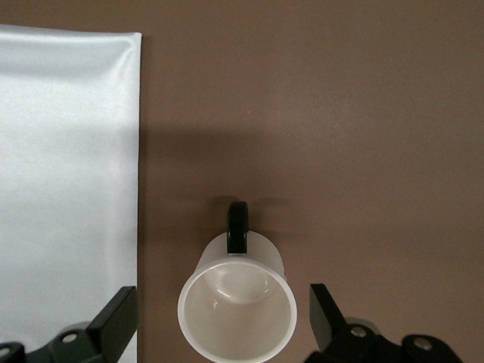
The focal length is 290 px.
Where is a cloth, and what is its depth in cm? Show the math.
Location: (68, 165)
Opposite edges: (70, 34), (70, 323)
Span in the image = 323 − 34 = 289 px
True span ≈ 31.9 cm
Distance from the camera = focal length × true span ÷ span in the image = 290 × 31.9 ÷ 289 = 32.0 cm
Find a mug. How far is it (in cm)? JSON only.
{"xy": [237, 310], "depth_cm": 31.3}
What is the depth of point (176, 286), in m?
0.331
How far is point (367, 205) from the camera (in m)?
0.303
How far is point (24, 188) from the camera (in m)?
0.315
